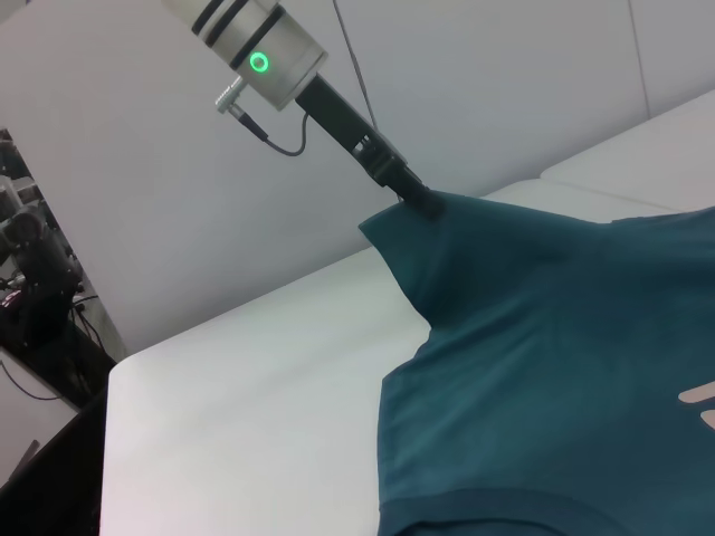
distance between the surface at (479,317) and the surface at (39,255): 132.6 centimeters
measured depth of the surface at (343,242): 94.6 centimeters
the surface at (39,255) range from camera: 160.8 centimeters
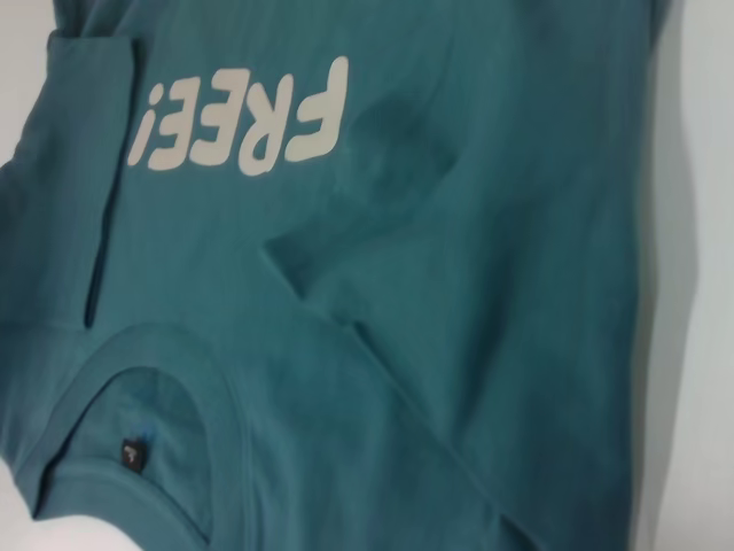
distance between the surface at (48,488) and the surface at (649,253): 34.7 centimeters
measured depth of the surface at (63,434): 39.5 centimeters
the surface at (400,281) range from camera: 24.9 centimeters
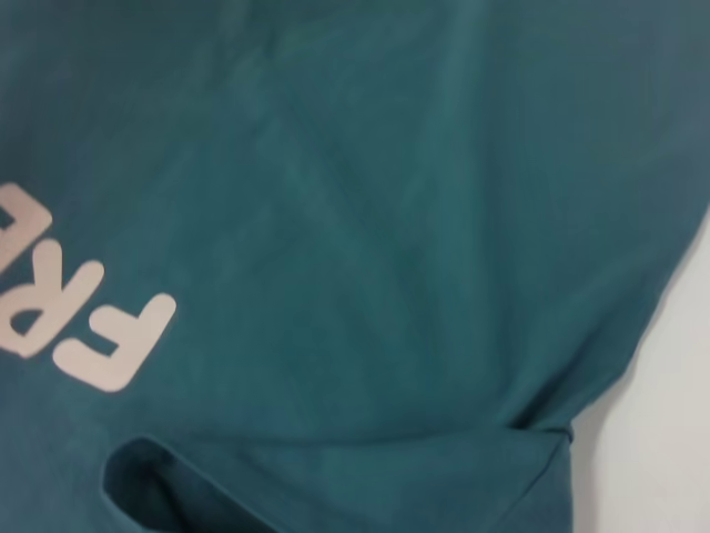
distance between the surface at (16,118) and the surface at (145,134): 6.3 centimeters
measured depth of the surface at (330,104): 34.2 centimeters
the surface at (54,352) range from camera: 27.7 centimeters
